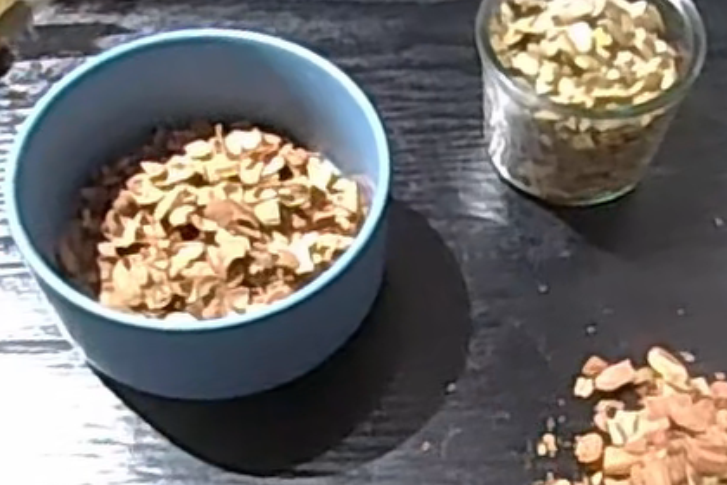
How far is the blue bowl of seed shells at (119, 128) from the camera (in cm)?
37.9
